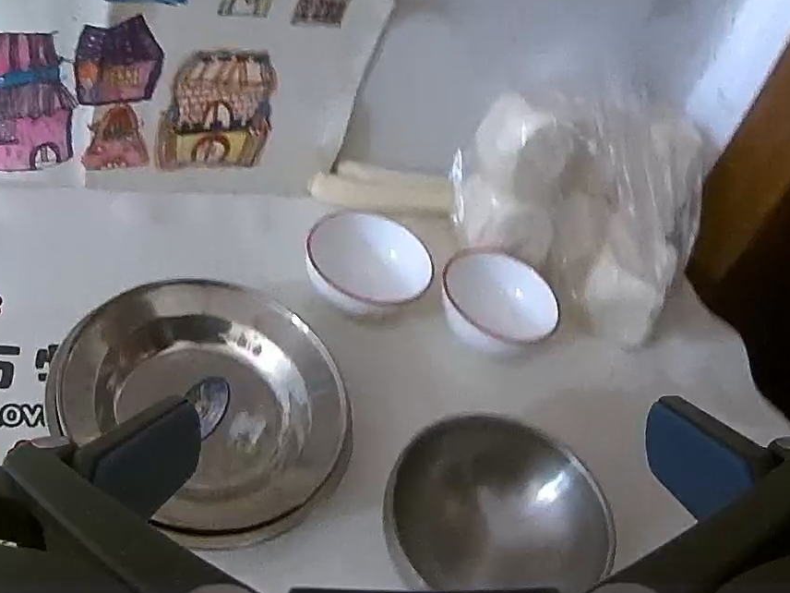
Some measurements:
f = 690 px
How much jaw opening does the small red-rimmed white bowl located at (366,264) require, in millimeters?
I'd put it at 87 millimeters.
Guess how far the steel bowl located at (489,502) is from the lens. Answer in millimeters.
359 millimeters, roughly.
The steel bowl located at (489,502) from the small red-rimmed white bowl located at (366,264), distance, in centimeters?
It comes to 19.8 centimeters.
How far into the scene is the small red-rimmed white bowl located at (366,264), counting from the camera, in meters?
Roughly 0.491 meters.
